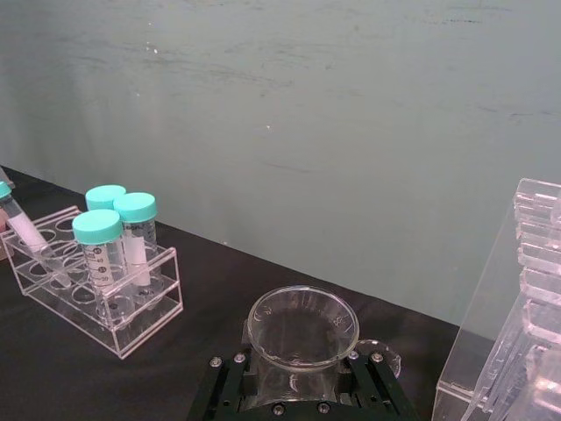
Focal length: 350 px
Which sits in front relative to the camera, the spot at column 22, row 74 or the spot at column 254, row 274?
the spot at column 254, row 274
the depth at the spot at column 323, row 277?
approximately 34.6 inches
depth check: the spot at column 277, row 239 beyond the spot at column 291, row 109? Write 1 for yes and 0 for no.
1
